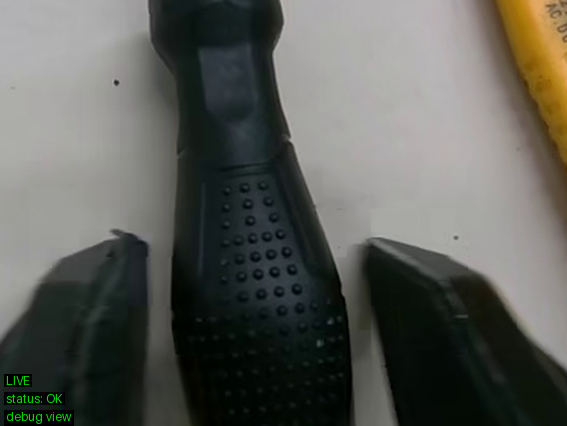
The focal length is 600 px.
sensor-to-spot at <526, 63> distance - 4.4 inches
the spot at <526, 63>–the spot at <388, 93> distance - 1.0 inches
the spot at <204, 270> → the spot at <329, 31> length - 2.0 inches
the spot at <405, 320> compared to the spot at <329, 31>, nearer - the spot at <405, 320>
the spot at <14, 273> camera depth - 3.8 inches
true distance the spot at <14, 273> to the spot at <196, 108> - 1.6 inches
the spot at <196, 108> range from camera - 3.6 inches
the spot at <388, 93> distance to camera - 4.4 inches
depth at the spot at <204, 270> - 3.6 inches
